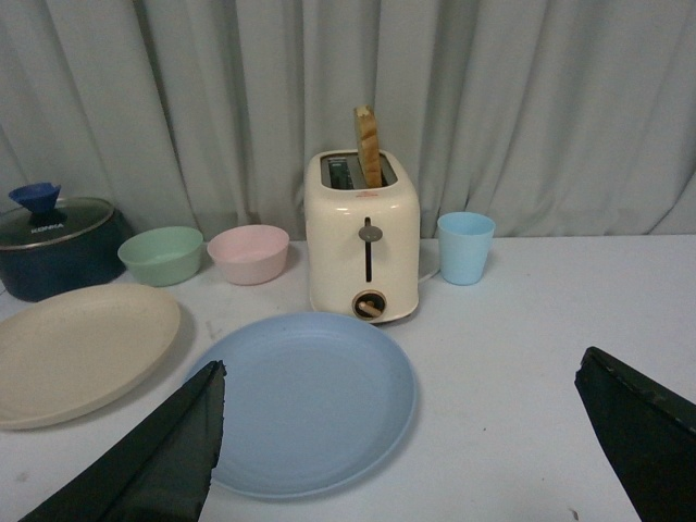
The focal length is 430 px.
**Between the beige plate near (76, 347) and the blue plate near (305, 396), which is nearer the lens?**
blue plate

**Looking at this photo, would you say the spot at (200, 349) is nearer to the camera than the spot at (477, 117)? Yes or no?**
Yes.

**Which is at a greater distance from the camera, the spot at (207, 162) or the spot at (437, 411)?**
spot at (207, 162)

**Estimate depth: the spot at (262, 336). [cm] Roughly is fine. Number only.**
49

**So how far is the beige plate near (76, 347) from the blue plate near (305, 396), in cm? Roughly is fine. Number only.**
28

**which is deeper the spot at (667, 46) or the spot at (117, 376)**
spot at (667, 46)

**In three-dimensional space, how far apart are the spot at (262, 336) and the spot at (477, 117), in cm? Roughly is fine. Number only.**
40

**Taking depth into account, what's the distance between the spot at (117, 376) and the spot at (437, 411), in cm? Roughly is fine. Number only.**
33

